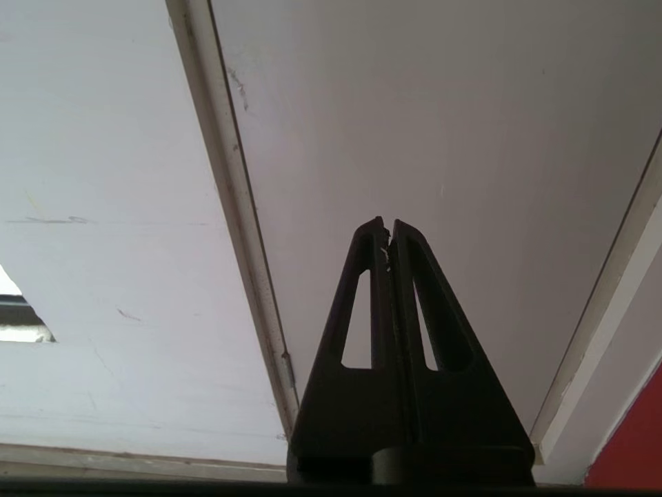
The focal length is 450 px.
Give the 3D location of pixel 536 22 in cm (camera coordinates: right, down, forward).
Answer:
(21.1, -23.1, 44.9)

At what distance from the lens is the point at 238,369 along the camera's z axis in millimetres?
860

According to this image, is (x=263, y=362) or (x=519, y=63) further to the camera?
(x=263, y=362)

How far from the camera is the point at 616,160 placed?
0.53 meters

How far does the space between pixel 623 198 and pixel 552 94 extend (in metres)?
0.18

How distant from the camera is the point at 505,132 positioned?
528 millimetres

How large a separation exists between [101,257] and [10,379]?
1.750ft

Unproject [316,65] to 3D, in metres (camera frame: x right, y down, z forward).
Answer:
(-0.015, -0.207, 0.508)

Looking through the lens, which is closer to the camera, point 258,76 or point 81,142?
point 258,76

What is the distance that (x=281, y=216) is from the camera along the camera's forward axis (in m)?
0.65

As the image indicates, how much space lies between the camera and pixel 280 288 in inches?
29.53

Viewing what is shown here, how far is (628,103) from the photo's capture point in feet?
1.60

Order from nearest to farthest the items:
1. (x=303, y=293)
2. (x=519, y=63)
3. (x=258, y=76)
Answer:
(x=519, y=63) < (x=258, y=76) < (x=303, y=293)

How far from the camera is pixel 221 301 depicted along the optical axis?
2.425 ft

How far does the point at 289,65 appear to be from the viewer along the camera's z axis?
0.51 metres

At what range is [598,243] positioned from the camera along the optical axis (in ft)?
2.00

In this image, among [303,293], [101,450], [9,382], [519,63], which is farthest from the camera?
[101,450]

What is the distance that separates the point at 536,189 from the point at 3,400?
123.0 cm

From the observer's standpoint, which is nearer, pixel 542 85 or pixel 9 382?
pixel 542 85

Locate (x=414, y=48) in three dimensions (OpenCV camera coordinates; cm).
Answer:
(9.0, -21.6, 48.2)

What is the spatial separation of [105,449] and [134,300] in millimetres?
652

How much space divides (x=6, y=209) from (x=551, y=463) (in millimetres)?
1122

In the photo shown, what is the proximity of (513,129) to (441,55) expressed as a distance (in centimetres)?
12.5
